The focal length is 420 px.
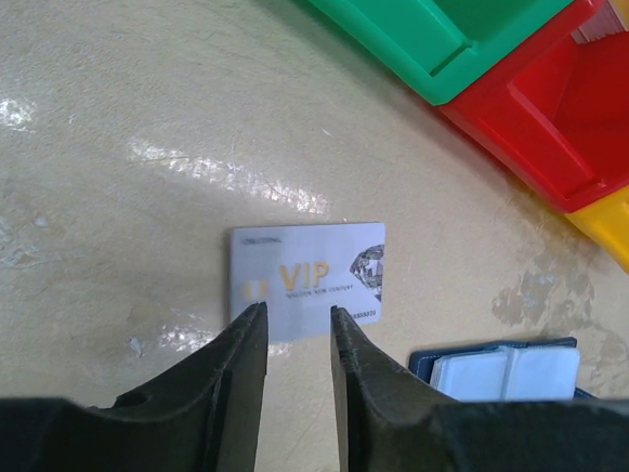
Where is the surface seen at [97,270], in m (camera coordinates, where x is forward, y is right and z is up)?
(0.158, -0.081, -0.013)

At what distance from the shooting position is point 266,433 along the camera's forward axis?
20.3cm

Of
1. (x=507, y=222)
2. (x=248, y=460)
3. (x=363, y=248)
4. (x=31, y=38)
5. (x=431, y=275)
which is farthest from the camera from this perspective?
(x=507, y=222)

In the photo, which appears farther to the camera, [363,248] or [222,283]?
[363,248]

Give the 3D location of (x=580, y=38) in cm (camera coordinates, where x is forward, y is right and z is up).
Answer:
(26.7, 17.1, 12.7)

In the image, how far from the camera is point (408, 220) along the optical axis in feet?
0.749

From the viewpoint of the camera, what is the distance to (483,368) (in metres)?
0.259

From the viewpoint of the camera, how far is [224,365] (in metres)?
0.089

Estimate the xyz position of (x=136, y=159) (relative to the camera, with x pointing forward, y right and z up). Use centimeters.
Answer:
(16.0, -6.7, 2.9)

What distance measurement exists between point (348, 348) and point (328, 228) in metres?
0.108

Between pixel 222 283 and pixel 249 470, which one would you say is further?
pixel 222 283

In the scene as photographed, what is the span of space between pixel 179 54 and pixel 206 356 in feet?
0.396

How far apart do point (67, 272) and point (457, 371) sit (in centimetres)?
21.0

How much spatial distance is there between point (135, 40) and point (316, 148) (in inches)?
3.30

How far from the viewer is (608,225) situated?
25.6 cm

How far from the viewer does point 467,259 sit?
255 millimetres

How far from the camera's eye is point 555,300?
309 mm

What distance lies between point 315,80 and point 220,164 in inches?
2.30

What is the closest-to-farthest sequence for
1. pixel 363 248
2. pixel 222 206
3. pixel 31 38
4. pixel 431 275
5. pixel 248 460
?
pixel 248 460 → pixel 31 38 → pixel 222 206 → pixel 363 248 → pixel 431 275

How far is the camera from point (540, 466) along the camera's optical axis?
3.0 centimetres

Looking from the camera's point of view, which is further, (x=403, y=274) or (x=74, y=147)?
(x=403, y=274)

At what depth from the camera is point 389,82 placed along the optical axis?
210 mm

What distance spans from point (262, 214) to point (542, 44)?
0.440ft
